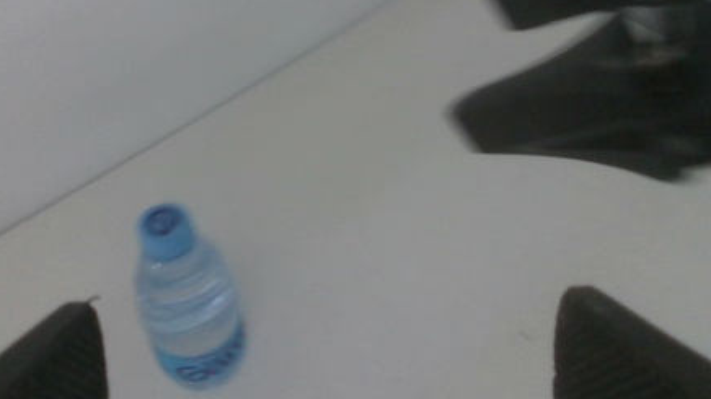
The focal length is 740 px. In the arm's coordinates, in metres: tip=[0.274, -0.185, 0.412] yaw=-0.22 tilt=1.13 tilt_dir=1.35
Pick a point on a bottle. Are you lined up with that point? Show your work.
Bottle: pixel (186, 303)
Spot straight below the gripper: below the picture
Gap right in the picture ≈ -0.083 m
Gap up in the picture ≈ 0.175 m
Picture right, in the arm's axes = (cos(yaw), sin(yaw)) = (cos(-0.22), sin(-0.22)) = (0.976, -0.218)
Picture up, in the arm's axes = (-sin(yaw), cos(yaw)) = (0.218, 0.976)
Move = gap right × picture right + gap up × picture up = -0.083 × (0.976, -0.218) + 0.175 × (0.218, 0.976) = (-0.043, 0.189) m
New position = tip + move = (0.274, -0.185) + (-0.043, 0.189) = (0.231, 0.004) m
Length of the move = √((-0.043)² + 0.189²) = 0.194 m
Lined up (within 0.02 m)? 0.194 ≥ 0.02, so no
